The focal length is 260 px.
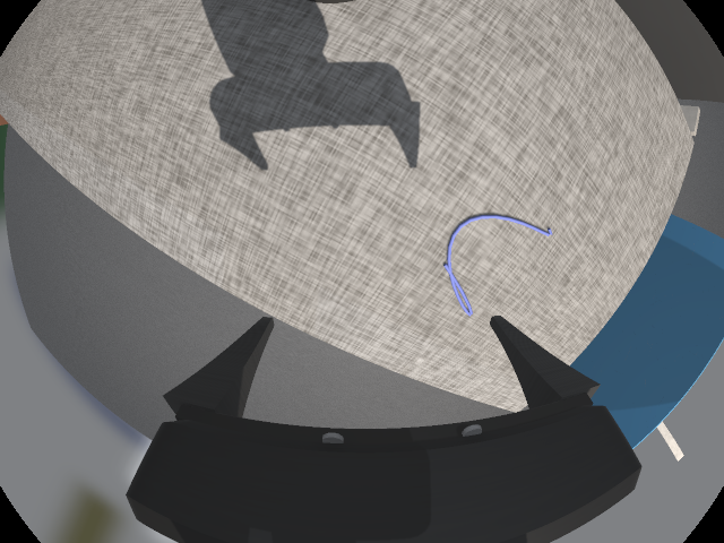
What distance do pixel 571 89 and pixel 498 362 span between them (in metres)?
0.303

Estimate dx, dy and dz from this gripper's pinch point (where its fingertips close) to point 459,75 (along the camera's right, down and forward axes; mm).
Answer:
(64, -173, 36)

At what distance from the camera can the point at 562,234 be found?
0.202 metres

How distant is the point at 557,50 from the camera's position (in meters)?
0.127

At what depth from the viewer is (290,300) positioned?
236mm

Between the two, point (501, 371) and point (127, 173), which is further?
point (501, 371)

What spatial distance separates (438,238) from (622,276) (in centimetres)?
27.7

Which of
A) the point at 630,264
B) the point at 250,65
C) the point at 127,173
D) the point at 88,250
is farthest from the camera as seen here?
the point at 88,250

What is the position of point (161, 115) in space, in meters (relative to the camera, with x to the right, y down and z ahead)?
(-0.184, -0.143, 0.160)

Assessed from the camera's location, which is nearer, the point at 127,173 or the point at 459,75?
the point at 459,75

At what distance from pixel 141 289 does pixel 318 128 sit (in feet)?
5.966

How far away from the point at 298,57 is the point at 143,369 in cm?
265.5

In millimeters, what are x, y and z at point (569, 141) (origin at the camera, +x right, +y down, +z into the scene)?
(188, -118, 164)

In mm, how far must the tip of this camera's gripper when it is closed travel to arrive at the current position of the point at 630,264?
352

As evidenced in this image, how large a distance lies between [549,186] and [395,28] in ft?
0.604

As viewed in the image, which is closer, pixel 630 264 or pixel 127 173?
pixel 127 173

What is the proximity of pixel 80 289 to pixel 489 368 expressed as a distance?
2820 millimetres

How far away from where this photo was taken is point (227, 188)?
0.192 meters

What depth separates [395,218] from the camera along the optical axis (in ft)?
0.664

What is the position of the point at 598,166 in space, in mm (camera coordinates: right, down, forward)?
(236, -104, 169)

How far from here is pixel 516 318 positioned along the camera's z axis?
24.2 cm

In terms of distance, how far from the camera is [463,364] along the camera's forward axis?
268 millimetres

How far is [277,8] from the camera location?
126 millimetres

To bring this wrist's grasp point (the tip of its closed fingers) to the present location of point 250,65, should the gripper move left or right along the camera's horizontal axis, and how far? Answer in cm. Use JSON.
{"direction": "left", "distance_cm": 9.9}

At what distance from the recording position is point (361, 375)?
150.0cm

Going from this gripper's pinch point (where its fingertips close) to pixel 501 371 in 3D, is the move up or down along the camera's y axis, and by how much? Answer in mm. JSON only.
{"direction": "down", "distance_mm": 100}

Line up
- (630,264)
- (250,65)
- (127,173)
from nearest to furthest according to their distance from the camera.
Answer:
1. (250,65)
2. (127,173)
3. (630,264)
